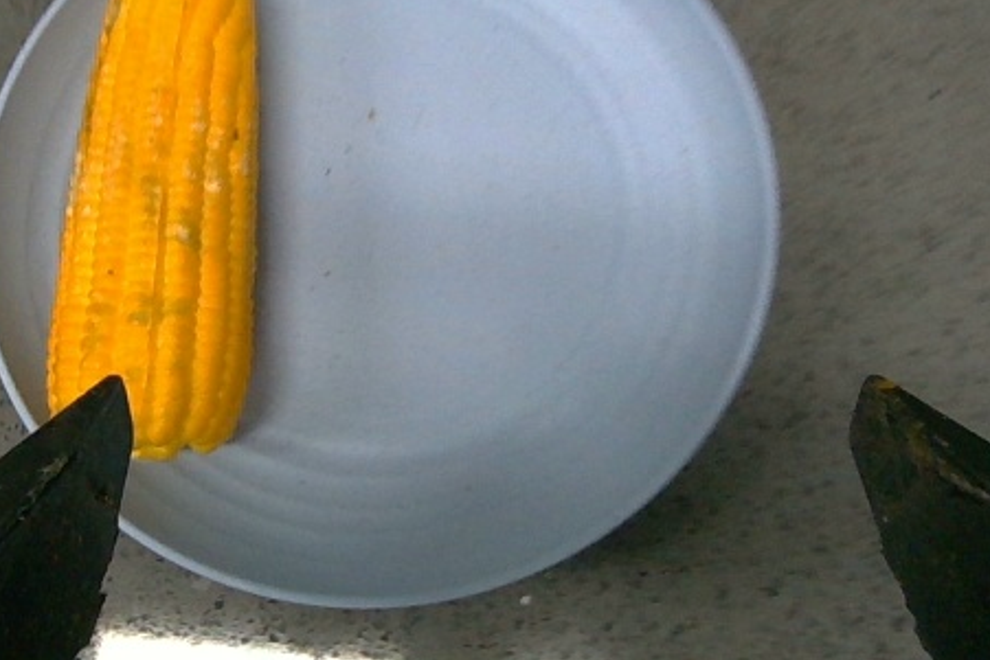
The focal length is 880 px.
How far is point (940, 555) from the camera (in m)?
0.09
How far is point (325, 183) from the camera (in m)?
0.27
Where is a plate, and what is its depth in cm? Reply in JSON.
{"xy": [521, 172], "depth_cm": 26.8}
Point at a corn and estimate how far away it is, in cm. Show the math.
Location: (154, 312)
Edge pixels: (72, 185), (256, 191)
Span in pixels = sqrt((256 - 72)**2 + (191 - 185)**2) = 184 px
Actual span ~ 4.8 cm
Distance from the camera = focal length * actual span / span in pixels = 880 * 4.8 / 184 = 23.0 cm
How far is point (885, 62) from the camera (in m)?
0.28
